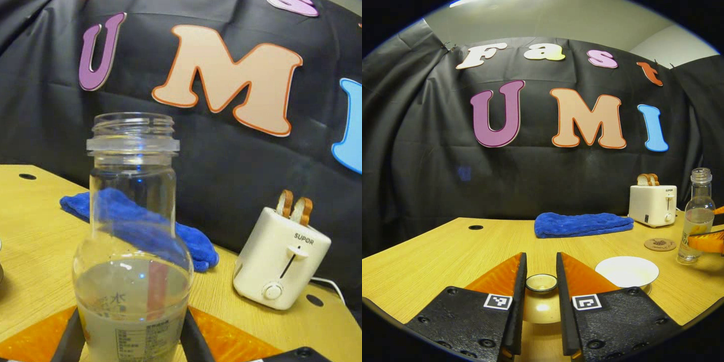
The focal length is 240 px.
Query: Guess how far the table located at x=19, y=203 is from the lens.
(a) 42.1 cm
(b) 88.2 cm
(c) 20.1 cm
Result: a
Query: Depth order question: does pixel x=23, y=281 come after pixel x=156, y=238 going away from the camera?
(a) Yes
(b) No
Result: a
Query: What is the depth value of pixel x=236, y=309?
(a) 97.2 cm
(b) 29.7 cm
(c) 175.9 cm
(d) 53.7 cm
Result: b
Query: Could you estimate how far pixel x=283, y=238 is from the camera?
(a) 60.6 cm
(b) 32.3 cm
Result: b
